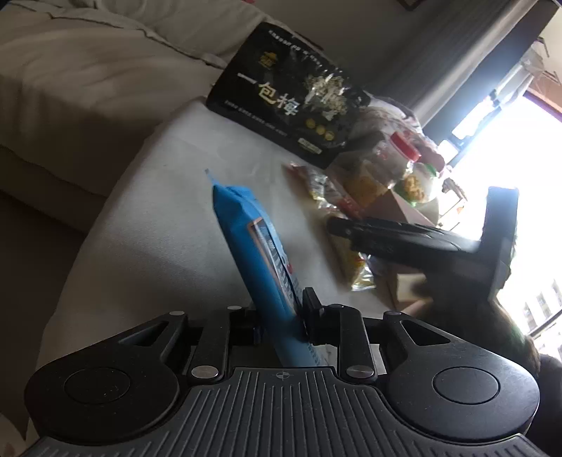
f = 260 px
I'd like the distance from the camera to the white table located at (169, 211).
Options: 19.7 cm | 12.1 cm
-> 19.7 cm
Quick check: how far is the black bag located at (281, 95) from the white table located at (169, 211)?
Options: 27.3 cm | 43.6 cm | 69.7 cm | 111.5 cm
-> 27.3 cm
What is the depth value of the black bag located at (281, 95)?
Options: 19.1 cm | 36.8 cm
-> 36.8 cm
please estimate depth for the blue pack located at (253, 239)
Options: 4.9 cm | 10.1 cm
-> 10.1 cm
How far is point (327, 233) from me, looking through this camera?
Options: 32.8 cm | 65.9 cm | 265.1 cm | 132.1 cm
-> 32.8 cm
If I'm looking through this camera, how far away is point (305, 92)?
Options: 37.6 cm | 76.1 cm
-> 37.6 cm
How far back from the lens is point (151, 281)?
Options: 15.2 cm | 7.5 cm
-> 15.2 cm
